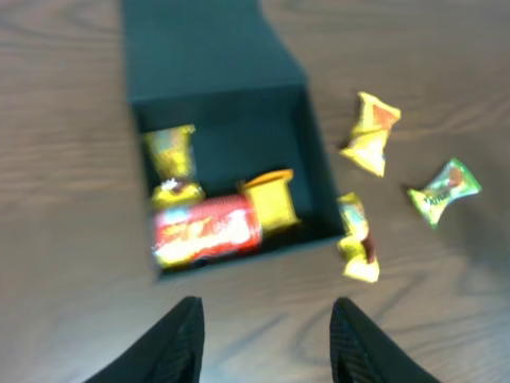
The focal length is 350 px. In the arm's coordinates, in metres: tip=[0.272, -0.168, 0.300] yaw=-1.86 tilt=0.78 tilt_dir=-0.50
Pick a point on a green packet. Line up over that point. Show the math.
Green packet: at (455, 185)
Going straight down, the gripper lands at: (206, 303)
Offset right in the picture ≈ 0.316 m
Offset up in the picture ≈ 0.154 m
Picture right, in the arm's axes = (cos(yaw), sin(yaw)) = (cos(-1.86), sin(-1.86)) = (-0.285, -0.958)
Picture up, in the arm's axes = (-sin(yaw), cos(yaw)) = (0.958, -0.285)
Move = offset right × picture right + offset up × picture up = 0.316 × (-0.285, -0.958) + 0.154 × (0.958, -0.285) = (0.057, -0.347) m
Goal = tip + move = (0.272, -0.168) + (0.057, -0.347) = (0.329, -0.515) m
Distance to move = √(0.057² + (-0.347)²) = 0.352 m
Lined up already (within 0.02 m)? 0.352 ≥ 0.02, so no
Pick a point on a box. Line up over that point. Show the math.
Box: at (216, 76)
Going straight down, the gripper lands at: (206, 303)
Offset right in the picture ≈ -0.009 m, after correcting for the viewing angle (in raw pixels, the point is right of the landing spot)
Offset up in the picture ≈ 0.239 m
Picture right, in the arm's axes = (cos(yaw), sin(yaw)) = (cos(-1.86), sin(-1.86)) = (-0.285, -0.958)
Picture up, in the arm's axes = (-sin(yaw), cos(yaw)) = (0.958, -0.285)
Move = offset right × picture right + offset up × picture up = -0.009 × (-0.285, -0.958) + 0.239 × (0.958, -0.285) = (0.232, -0.059) m
Goal = tip + move = (0.272, -0.168) + (0.232, -0.059) = (0.504, -0.227) m
Distance to move = √(0.232² + (-0.059)²) = 0.239 m
Lined up already (within 0.02 m)? 0.239 ≥ 0.02, so no
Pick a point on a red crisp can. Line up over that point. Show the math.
Red crisp can: at (209, 229)
Going straight down, the gripper lands at: (206, 303)
Offset right in the picture ≈ -0.004 m
Offset up in the picture ≈ 0.071 m
Picture right, in the arm's axes = (cos(yaw), sin(yaw)) = (cos(-1.86), sin(-1.86)) = (-0.285, -0.958)
Picture up, in the arm's axes = (-sin(yaw), cos(yaw)) = (0.958, -0.285)
Move = offset right × picture right + offset up × picture up = -0.004 × (-0.285, -0.958) + 0.071 × (0.958, -0.285) = (0.069, -0.016) m
Goal = tip + move = (0.272, -0.168) + (0.069, -0.016) = (0.341, -0.184) m
Distance to move = √(0.069² + (-0.016)²) = 0.071 m
Lined up already (within 0.02 m)? 0.071 ≥ 0.02, so no
